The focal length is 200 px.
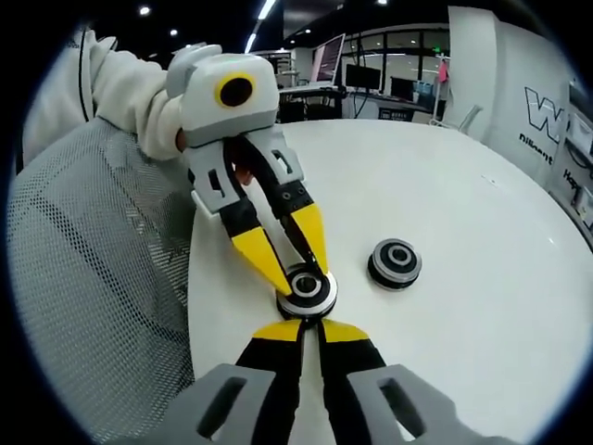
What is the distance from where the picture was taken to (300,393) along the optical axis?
0.284ft

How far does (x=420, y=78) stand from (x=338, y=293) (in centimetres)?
387.5

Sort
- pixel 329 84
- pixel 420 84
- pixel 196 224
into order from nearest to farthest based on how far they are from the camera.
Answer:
pixel 196 224
pixel 329 84
pixel 420 84

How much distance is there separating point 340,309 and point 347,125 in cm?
55.3

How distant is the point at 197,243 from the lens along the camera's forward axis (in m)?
0.183

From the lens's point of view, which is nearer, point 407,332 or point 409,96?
point 407,332

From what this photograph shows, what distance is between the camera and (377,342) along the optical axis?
0.358ft

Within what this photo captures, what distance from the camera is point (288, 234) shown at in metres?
0.148

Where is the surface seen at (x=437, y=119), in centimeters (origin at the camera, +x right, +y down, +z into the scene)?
(164.5, -135.3, 174.5)

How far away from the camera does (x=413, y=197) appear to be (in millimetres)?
235

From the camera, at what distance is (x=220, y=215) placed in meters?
0.118

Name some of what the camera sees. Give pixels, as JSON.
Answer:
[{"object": "mesh chair", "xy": [102, 279]}, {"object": "rubber ring", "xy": [308, 294]}]

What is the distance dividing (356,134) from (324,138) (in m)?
0.097

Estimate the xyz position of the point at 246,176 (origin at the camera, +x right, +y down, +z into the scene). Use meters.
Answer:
(-0.057, -0.049, 0.178)

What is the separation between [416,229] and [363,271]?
0.087 m

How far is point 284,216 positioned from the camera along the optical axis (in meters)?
0.136

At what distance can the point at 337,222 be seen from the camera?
0.199 m

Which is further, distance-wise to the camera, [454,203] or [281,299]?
[454,203]
